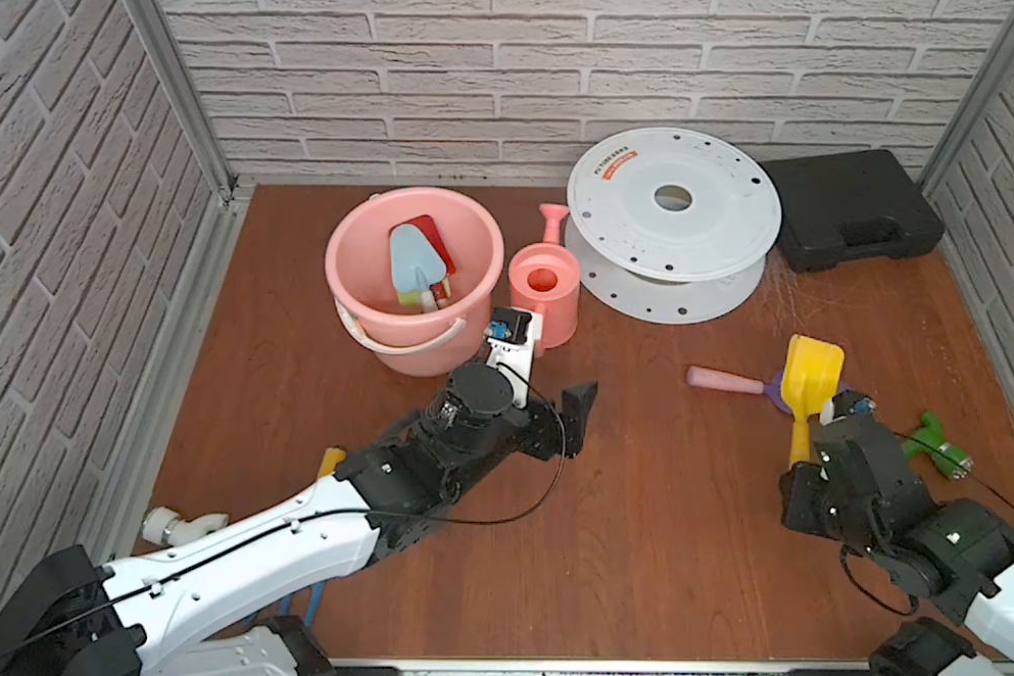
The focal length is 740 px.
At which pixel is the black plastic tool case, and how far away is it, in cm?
(842, 205), 111.0 cm
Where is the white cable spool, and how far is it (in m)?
(665, 227), 1.042 m
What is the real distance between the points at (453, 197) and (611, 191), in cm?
25.1
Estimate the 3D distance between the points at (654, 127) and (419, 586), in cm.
73.9
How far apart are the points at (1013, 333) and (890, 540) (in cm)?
60.3
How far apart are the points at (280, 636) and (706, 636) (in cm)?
44.3
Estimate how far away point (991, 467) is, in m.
0.92
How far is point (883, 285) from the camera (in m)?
1.10
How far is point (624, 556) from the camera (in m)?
0.86
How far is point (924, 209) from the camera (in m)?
1.13
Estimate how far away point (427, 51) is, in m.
1.07
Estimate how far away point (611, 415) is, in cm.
96.4
